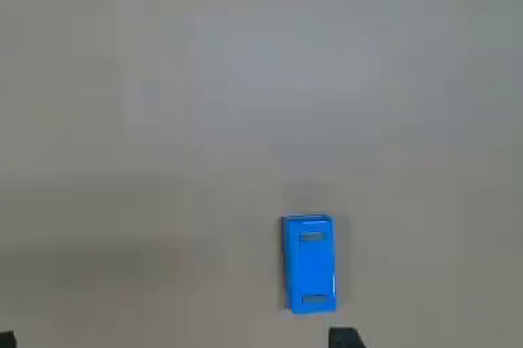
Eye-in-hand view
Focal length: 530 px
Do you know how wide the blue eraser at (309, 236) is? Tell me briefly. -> To grasp the blue eraser at (309, 236), the gripper must open about 5.7 centimeters.
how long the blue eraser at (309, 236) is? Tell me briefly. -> Along its longest axis, the blue eraser at (309, 236) measures 11.2 centimeters.
